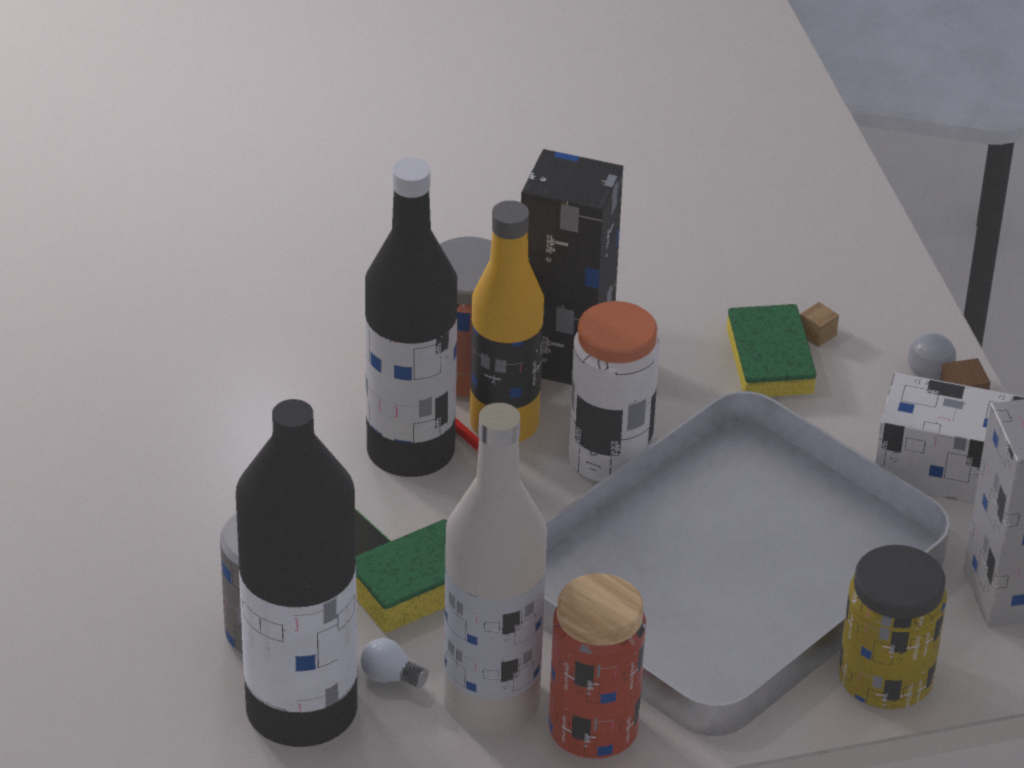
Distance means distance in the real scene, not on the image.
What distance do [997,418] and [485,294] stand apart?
440 mm

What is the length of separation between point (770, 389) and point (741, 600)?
253 millimetres

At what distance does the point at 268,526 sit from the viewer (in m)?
2.37

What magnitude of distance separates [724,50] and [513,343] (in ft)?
2.05

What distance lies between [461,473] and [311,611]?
36.1 cm

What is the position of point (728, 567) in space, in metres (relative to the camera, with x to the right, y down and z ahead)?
(0.178, 0.151, 2.673)

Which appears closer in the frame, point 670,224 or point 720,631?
point 720,631

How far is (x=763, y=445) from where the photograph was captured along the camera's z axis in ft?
9.13

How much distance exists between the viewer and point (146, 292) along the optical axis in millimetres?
2921

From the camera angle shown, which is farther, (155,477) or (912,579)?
(155,477)

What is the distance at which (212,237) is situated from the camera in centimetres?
298.1

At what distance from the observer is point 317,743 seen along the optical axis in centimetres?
252.1

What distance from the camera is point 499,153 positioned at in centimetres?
308.4

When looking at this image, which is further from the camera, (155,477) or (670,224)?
(670,224)

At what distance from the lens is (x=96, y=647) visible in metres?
2.59

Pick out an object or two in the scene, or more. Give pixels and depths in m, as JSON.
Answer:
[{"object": "jar", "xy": [612, 387], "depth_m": 2.668}, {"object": "sponge", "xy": [403, 577], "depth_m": 2.612}]

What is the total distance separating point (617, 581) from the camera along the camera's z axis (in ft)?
8.08

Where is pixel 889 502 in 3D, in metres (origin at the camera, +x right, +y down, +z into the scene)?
(0.318, 0.100, 2.732)
